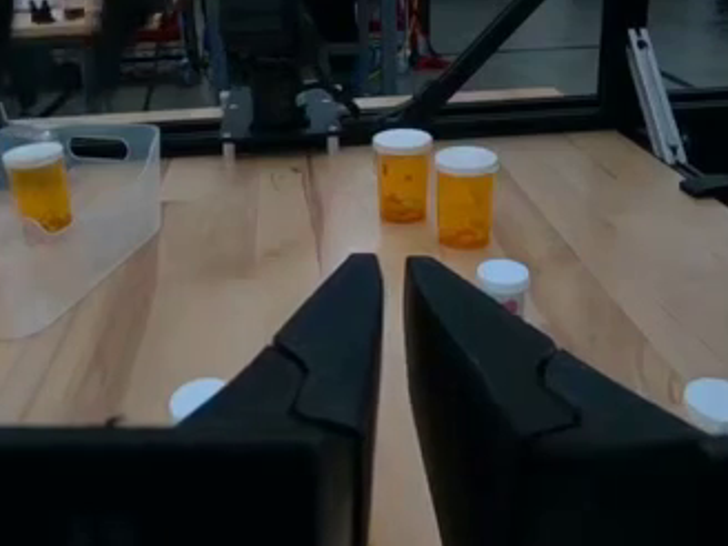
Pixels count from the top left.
Where does the white cap at (724, 409) lie vertically with respect to the gripper's line of approach, according to the wrist camera (inches)?
=> down: 4.8 inches
is the gripper right of the white cap at (724, 409)
Write 1 for yes and 0 for no.
=> 0
Quick one: depth of the white cap at (724, 409) (inches)?
=> 10.7 inches
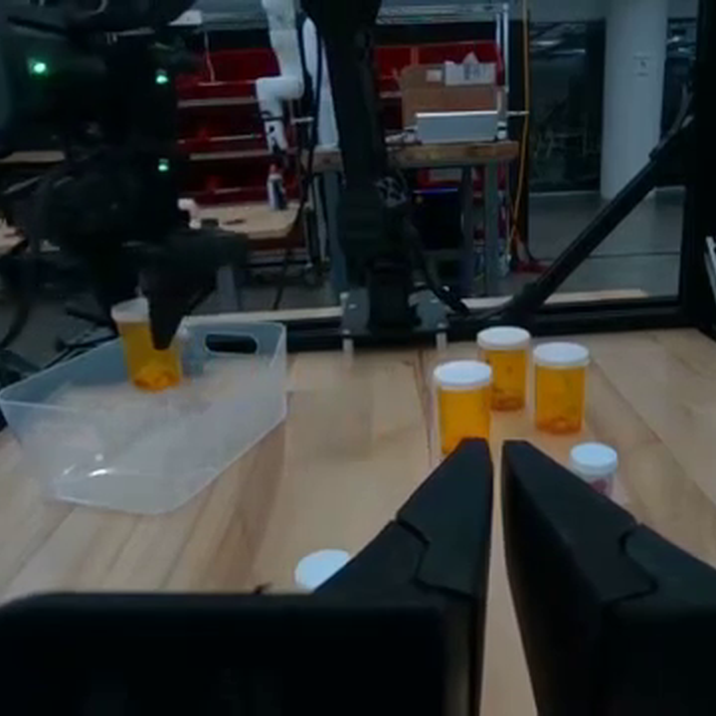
Quick one: depth of the white cap at (462, 374) (inches)?
=> 19.2 inches
